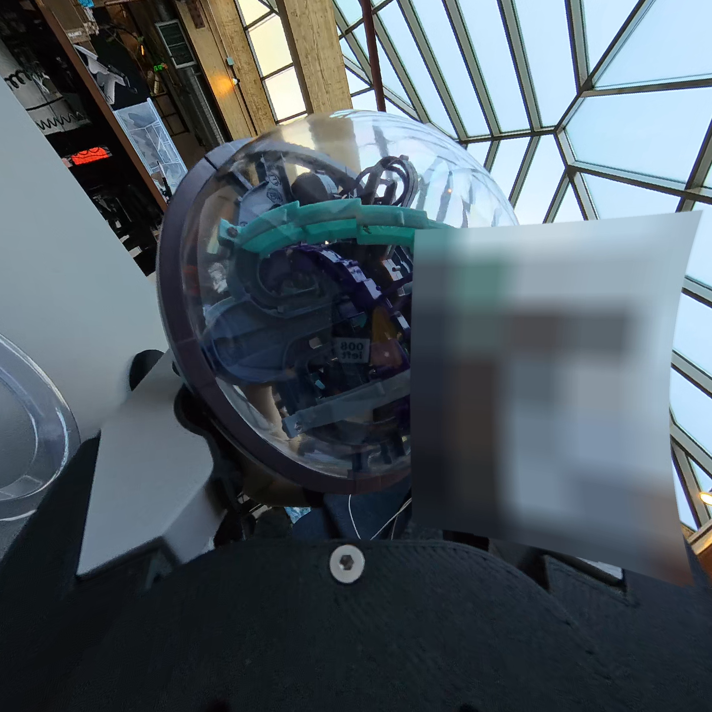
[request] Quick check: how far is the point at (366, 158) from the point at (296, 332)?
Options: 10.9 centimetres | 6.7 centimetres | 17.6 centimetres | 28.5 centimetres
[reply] 6.7 centimetres
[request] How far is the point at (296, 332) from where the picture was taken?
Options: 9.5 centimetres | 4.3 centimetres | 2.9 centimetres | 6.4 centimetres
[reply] 9.5 centimetres
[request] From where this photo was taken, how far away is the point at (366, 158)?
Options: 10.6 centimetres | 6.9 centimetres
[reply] 10.6 centimetres
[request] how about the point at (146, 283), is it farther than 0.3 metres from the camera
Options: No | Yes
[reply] Yes
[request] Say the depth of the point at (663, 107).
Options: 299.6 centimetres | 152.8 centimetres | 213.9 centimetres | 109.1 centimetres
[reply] 299.6 centimetres
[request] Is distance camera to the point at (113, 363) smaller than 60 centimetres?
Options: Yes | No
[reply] Yes
